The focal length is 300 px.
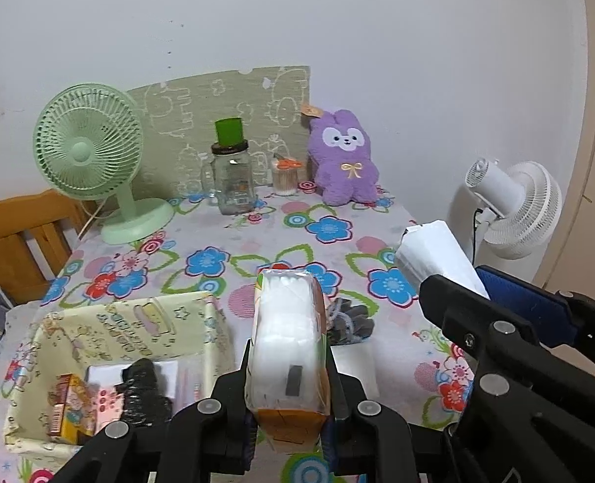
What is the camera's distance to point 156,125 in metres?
0.60

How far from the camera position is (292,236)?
521 millimetres

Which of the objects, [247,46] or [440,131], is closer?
[247,46]

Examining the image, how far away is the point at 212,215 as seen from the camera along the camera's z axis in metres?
0.60

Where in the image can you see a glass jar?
[232,177]

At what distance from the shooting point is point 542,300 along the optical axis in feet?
0.28

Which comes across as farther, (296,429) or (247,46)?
(247,46)

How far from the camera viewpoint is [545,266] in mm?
1011

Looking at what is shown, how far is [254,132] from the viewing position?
2.153ft

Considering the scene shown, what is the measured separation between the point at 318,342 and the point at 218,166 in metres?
0.51

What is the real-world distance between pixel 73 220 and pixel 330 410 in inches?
31.53

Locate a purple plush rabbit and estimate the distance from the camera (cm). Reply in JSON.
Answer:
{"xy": [345, 157], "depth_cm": 59.5}

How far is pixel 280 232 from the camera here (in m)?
0.54

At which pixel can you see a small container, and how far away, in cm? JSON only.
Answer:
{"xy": [286, 175], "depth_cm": 63.6}

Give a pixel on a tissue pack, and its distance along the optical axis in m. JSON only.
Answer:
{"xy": [288, 355], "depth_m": 0.085}

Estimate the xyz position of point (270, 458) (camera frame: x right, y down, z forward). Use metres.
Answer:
(-0.022, 0.190, 0.216)

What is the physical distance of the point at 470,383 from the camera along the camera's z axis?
26.6cm

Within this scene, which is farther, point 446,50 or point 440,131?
point 440,131

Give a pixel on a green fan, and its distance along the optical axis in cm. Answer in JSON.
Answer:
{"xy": [89, 153], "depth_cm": 39.0}

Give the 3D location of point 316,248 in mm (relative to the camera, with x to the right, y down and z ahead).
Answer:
(31, 12, 489)

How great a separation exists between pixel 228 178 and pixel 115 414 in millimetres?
439

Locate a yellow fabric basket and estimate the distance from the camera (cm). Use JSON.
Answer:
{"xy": [182, 320], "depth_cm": 26.7}

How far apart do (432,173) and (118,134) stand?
2.506 ft
